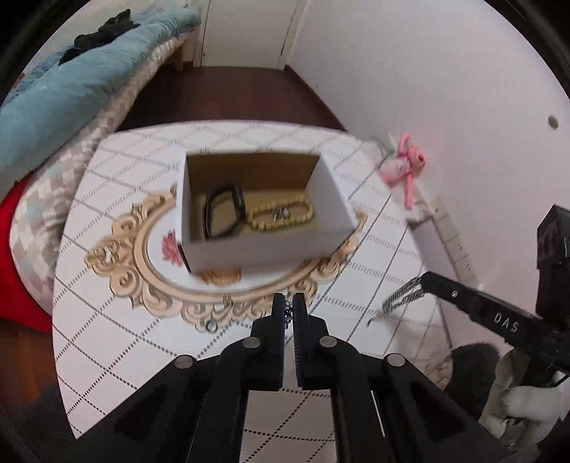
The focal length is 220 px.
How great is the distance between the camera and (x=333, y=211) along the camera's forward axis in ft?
0.84

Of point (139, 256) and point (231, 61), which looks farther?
point (231, 61)

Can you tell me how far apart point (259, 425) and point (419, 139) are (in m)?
1.01

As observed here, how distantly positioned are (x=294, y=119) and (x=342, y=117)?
307 mm

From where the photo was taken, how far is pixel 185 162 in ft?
0.69

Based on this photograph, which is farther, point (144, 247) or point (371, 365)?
point (144, 247)

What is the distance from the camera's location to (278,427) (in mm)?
162

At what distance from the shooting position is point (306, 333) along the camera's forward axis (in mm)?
87

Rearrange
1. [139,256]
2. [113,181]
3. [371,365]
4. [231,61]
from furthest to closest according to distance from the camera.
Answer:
[231,61], [113,181], [139,256], [371,365]

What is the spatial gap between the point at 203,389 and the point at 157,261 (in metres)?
0.19

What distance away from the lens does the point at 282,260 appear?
0.25 m

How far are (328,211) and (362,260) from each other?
0.277ft

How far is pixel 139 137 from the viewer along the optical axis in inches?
11.65

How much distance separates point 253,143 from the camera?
347 mm

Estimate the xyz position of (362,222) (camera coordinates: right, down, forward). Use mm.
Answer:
(116, -30, 320)

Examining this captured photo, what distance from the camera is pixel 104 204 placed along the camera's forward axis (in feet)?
0.73

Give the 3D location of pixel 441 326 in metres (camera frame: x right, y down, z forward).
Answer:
(0.248, 0.134, 0.267)

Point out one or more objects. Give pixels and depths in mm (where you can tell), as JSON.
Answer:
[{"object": "thick silver curb chain", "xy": [401, 297]}, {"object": "beige bead bracelet", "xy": [281, 216]}, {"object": "black band", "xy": [224, 214]}, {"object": "open white cardboard box", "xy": [331, 199], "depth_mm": 257}, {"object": "small metal ring", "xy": [211, 327]}]
